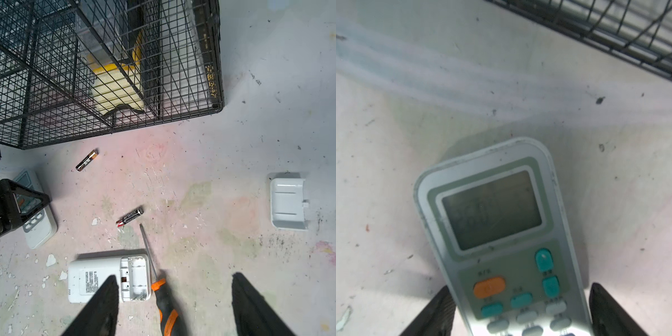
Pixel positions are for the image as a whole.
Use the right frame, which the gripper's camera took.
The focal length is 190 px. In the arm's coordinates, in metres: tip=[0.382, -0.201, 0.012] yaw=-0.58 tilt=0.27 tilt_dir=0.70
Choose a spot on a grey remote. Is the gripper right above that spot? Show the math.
Grey remote: at (491, 209)
Spot straight below the gripper: (518, 293)
Offset right in the picture ≈ -0.012 m
Offset up in the picture ≈ 0.044 m
Picture right, in the arm's axes = (cos(yaw), sin(yaw)) = (cos(-0.58), sin(-0.58)) = (0.836, -0.548)
Picture up, in the arm's axes = (-sin(yaw), cos(yaw)) = (0.548, 0.836)
Move = offset right × picture right + offset up × picture up = -0.012 × (0.836, -0.548) + 0.044 × (0.548, 0.836) = (0.014, 0.043) m
Goal = tip + move = (0.382, -0.201) + (0.014, 0.043) = (0.396, -0.158) m
Distance to move = √(0.014² + 0.043²) = 0.045 m
Lined up (within 0.02 m)? 0.045 ≥ 0.02, so no
